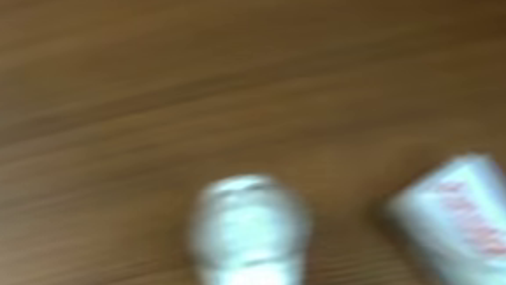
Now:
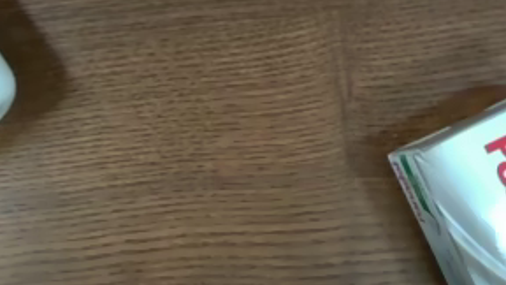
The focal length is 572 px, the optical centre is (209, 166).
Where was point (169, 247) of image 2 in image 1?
hidden
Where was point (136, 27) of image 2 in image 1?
[227, 162]
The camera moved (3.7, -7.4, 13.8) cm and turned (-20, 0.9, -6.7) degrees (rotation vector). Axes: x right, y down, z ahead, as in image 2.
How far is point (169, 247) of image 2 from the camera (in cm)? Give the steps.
Same point in image 1: hidden, so can't triangulate
Depth ≈ 19.5 cm
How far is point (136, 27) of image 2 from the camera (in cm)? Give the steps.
Same point in image 1: (227, 162)
Lens distortion: small
With the camera's turn undone = (227, 162) rotated by (20, -0.9, 6.7) degrees = (231, -44)
Parallax in x = 231 - 136 = 95 px
Pixels from centre = 231 - 209 = 22 px
Depth = (focal length · move right - pixels from centre · move ahead) / parallax = (572 · 3.7 - 22 · 13.8) / 95 = (2116.4 - 303.6) / 95 = 1812.8 / 95 = 19.1 cm
